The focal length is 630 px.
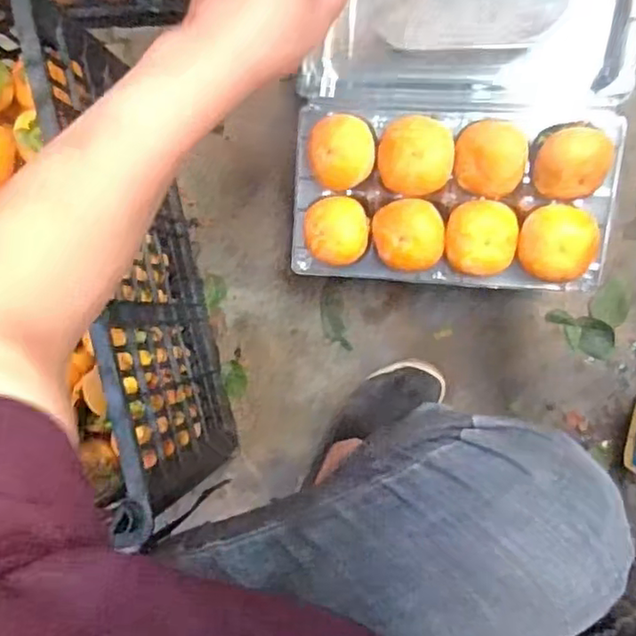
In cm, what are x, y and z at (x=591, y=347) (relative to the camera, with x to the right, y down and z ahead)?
(31.4, 3.5, 73.0)

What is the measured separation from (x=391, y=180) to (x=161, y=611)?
39.3cm

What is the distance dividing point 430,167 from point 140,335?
31.1cm

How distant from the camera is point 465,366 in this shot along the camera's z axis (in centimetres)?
75.0

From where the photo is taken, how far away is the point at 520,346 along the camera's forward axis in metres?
0.74

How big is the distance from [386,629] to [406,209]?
0.32 m

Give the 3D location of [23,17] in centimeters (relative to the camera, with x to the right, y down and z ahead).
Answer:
(-23.3, -23.7, 50.0)

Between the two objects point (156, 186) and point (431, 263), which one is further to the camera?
point (431, 263)

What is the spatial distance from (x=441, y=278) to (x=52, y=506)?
39.1 cm

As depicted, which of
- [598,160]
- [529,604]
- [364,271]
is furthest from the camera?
[364,271]

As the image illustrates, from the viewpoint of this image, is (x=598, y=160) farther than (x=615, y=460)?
No

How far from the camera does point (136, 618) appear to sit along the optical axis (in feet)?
0.65

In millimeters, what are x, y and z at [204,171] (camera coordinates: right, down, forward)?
(-143, -183, 793)

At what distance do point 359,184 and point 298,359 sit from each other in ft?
0.97

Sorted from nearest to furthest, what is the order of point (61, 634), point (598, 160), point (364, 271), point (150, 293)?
point (61, 634) < point (598, 160) < point (364, 271) < point (150, 293)

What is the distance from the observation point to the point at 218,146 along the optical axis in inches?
31.02

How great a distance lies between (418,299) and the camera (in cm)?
75.6

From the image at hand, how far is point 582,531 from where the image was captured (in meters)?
0.31

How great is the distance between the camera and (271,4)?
0.35 meters

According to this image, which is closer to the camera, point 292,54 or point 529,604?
point 529,604

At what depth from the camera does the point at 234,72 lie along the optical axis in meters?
0.35

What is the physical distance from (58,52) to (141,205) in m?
0.32

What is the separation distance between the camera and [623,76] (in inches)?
19.40
